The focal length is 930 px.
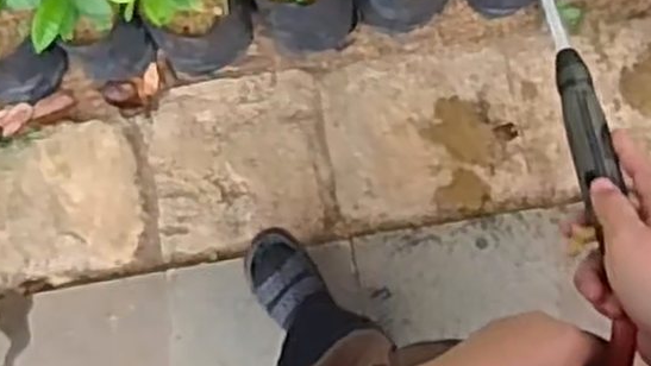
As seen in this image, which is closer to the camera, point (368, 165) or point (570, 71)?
point (570, 71)

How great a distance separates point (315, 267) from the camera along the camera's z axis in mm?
1424

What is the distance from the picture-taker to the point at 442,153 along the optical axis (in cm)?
153.1

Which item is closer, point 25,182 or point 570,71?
point 570,71

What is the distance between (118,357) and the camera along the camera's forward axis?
1.507 m

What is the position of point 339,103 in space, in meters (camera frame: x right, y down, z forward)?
(0.024, -0.133, 1.554)

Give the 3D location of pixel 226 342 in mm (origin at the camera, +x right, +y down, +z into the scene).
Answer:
(-157, 253, 1496)

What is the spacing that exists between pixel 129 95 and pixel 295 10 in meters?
0.333

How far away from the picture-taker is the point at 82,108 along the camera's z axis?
5.370 feet

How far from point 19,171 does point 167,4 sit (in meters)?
0.464

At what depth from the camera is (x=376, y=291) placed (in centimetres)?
145.8

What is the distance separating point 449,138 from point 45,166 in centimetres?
69.1

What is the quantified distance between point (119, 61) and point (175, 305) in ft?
1.403

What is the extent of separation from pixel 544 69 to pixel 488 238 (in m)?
0.288

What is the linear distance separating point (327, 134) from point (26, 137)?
21.14 inches

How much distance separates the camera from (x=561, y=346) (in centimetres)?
50.2

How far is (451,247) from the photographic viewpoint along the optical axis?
1.487 meters

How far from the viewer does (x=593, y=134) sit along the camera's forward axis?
580 mm

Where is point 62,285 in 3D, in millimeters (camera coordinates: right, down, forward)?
(-441, 171, 1576)

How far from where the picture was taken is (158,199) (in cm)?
157.5
